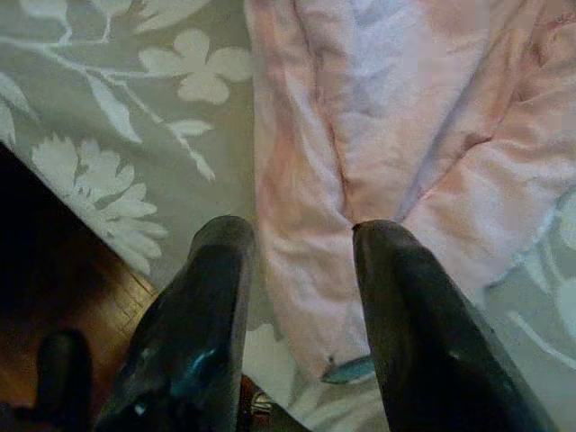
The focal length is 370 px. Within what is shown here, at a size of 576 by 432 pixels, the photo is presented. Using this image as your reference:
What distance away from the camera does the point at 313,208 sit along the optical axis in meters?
0.160

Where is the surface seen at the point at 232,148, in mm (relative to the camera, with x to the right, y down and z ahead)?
(-26, -33, 184)

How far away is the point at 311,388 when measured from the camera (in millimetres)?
189

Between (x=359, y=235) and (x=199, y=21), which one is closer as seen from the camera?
(x=359, y=235)

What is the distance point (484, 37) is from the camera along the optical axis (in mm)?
168

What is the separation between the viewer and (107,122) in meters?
0.198

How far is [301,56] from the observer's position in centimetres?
15.3

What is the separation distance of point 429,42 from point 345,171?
7.3 centimetres

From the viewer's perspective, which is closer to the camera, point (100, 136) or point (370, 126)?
point (370, 126)

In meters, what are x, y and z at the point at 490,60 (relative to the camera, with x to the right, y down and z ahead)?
(0.099, -0.073, 0.170)

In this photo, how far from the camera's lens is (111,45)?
0.196 metres

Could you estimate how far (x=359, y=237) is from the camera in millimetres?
104

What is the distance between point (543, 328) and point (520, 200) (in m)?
0.063

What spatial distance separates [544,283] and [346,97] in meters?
0.131

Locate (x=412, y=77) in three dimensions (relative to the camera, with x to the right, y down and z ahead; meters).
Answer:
(0.058, -0.061, 0.161)

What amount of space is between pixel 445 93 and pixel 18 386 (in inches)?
29.64

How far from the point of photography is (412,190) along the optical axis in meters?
0.164

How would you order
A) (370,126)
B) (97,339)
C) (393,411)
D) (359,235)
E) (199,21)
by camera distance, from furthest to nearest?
(97,339) → (199,21) → (370,126) → (359,235) → (393,411)

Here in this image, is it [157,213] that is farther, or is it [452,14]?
[157,213]

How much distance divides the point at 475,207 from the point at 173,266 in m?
0.159

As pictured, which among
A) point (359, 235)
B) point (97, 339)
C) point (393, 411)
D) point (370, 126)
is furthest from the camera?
point (97, 339)

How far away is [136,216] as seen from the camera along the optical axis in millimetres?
203

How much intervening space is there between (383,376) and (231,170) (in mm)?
128
